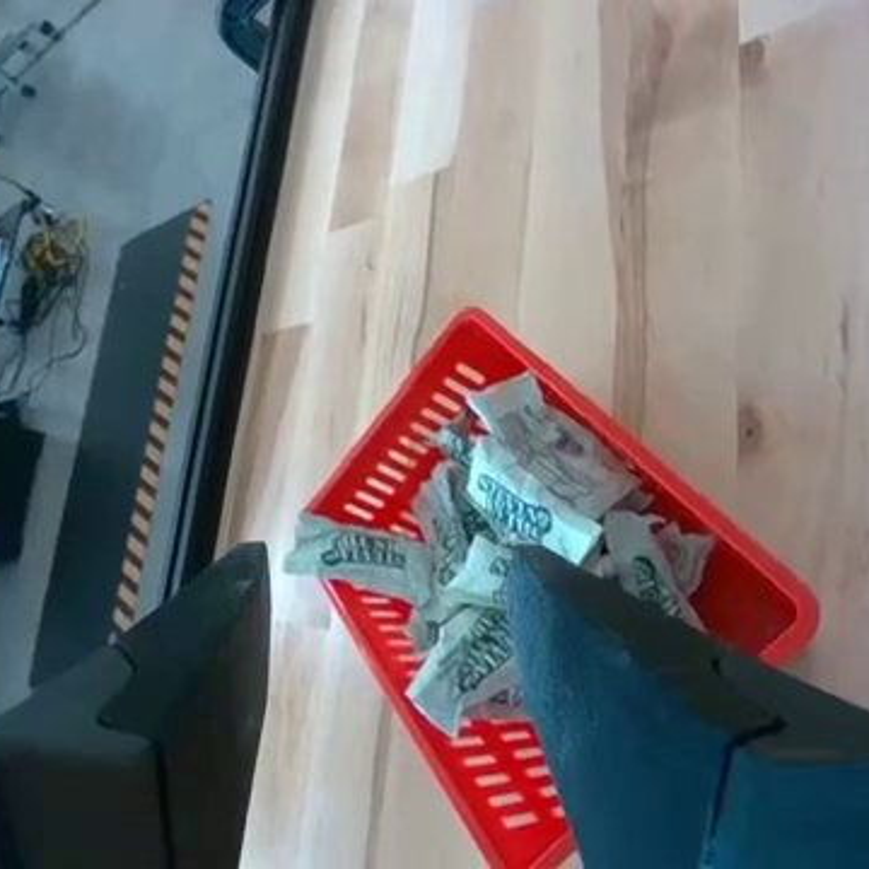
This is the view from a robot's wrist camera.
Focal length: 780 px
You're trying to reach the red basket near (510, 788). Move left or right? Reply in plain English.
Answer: From the hand's current position, the red basket near (510, 788) is to the right.
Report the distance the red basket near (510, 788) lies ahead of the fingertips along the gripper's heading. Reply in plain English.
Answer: The forward distance from the fingertips along the approach axis to the red basket near (510, 788) is 9.3 cm.
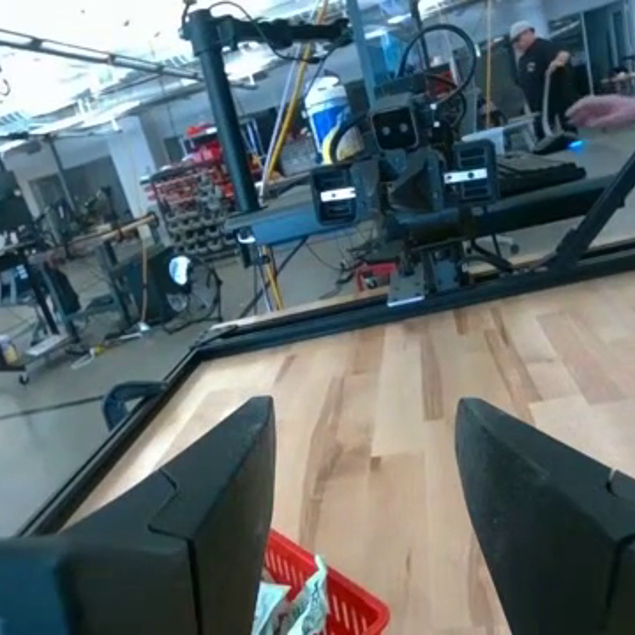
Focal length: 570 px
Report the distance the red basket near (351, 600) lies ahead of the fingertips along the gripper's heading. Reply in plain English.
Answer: The forward distance from the fingertips along the approach axis to the red basket near (351, 600) is 10.6 cm.
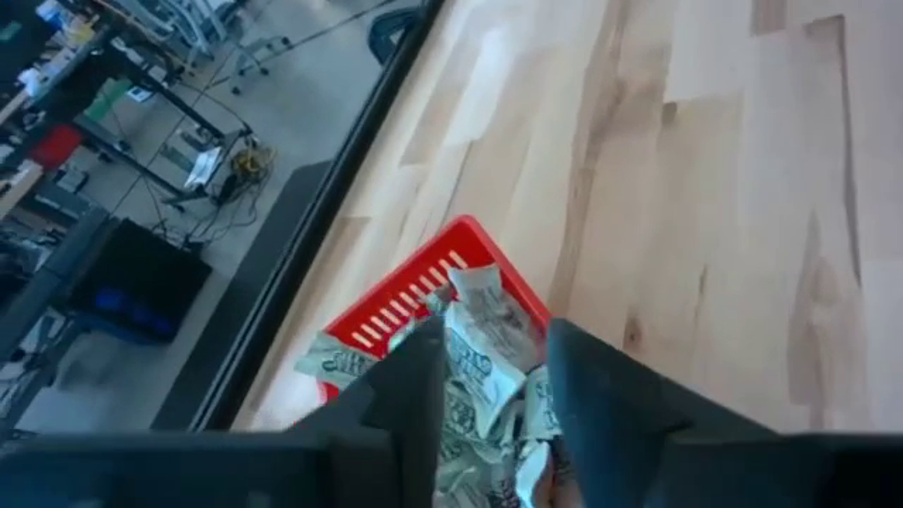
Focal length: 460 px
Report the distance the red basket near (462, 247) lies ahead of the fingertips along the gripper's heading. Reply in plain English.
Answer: The forward distance from the fingertips along the approach axis to the red basket near (462, 247) is 13.3 cm.
